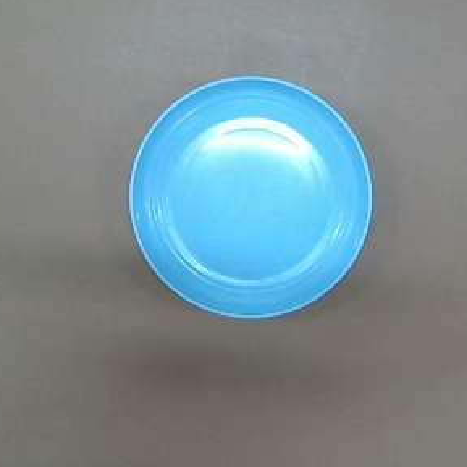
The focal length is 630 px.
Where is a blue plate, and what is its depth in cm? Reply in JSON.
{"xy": [251, 180], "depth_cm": 52.7}
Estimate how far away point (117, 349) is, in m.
0.56
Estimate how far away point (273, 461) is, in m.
0.58
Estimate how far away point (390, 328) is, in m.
0.56
